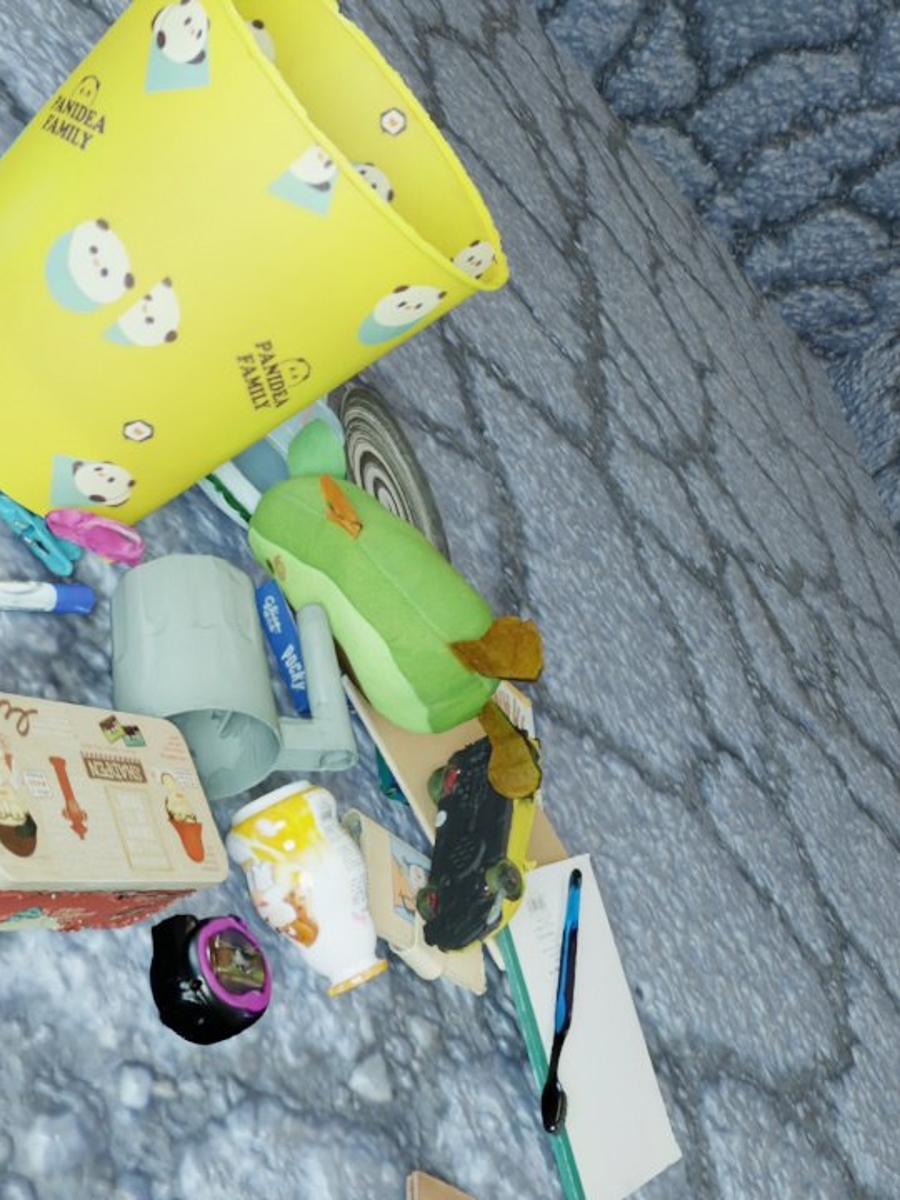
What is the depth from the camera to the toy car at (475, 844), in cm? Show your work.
Edge pixels: (487, 737), (462, 950)
Physical span across the line of sight ≈ 12.7 cm
Span in the image = √((487 − 462)² + (950 − 737)²) = 214 px
Focal length ≈ 1530 px
Depth = focal length × physical span ÷ span in the image = 1530 × 12.7 ÷ 214 = 90.8 cm
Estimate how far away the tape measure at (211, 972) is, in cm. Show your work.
Edge pixels: (211, 917), (211, 1044)
Physical span across the line of sight ≈ 6.0 cm
Span in the image = 1044 − 917 = 127 px
Depth = focal length × physical span ÷ span in the image = 1530 × 6.0 ÷ 127 = 72.3 cm
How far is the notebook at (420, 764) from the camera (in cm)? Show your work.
Edge pixels: (344, 677), (568, 855)
Physical span across the line of sight ≈ 18.7 cm
Span in the image = √((568 − 344)² + (855 − 677)²) = 286 px
Depth = focal length × physical span ÷ span in the image = 1530 × 18.7 ÷ 286 = 100.0 cm
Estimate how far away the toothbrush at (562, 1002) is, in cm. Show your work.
Edge pixels: (570, 872), (552, 1134)
Physical span across the line of sight ≈ 16.3 cm
Span in the image = √((570 − 552)² + (1134 − 872)²) = 263 px
Depth = focal length × physical span ÷ span in the image = 1530 × 16.3 ÷ 263 = 94.8 cm
